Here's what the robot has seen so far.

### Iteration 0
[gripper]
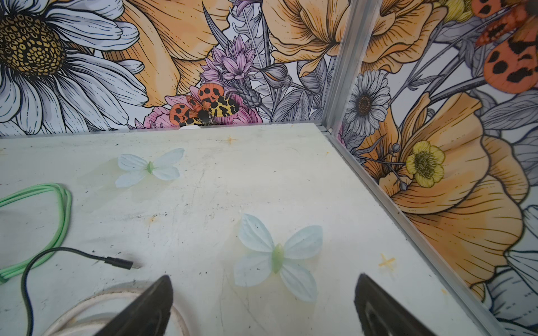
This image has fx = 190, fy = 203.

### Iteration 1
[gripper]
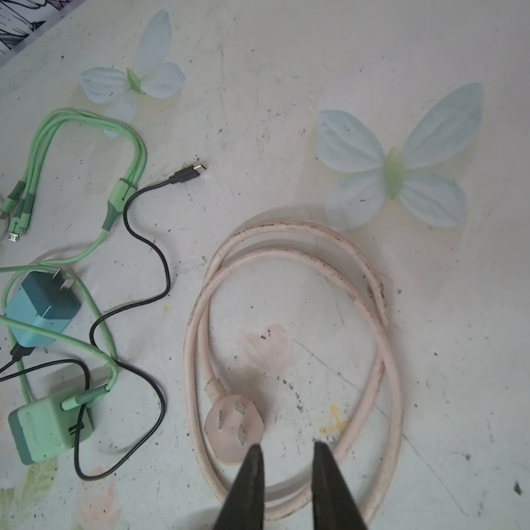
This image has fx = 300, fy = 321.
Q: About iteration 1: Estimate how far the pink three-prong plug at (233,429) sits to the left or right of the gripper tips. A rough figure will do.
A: 30 millimeters to the left.
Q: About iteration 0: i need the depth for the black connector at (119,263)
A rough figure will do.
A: Approx. 181 millimeters.
